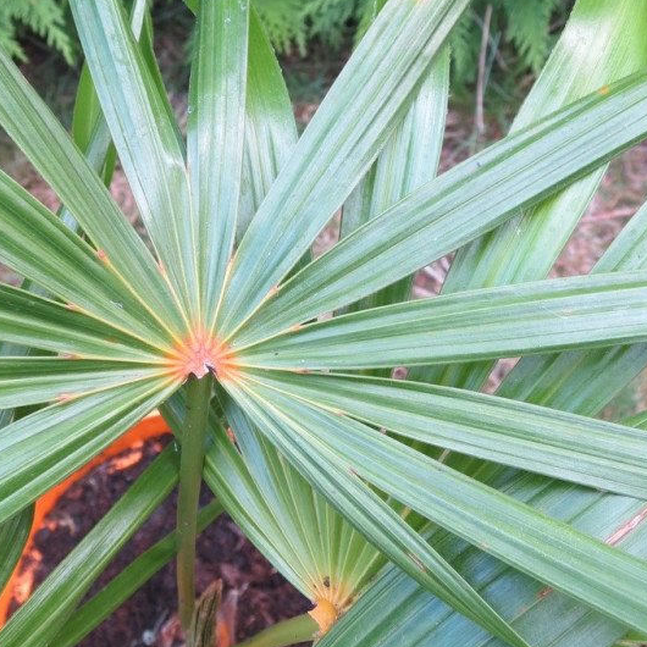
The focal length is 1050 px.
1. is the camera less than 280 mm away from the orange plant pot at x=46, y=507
No
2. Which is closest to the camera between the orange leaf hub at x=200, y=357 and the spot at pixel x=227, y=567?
orange leaf hub at x=200, y=357
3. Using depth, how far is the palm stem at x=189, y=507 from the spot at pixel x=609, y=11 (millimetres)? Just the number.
281
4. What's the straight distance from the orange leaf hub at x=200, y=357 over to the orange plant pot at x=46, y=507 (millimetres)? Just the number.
317
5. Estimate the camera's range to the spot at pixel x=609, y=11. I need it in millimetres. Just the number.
452
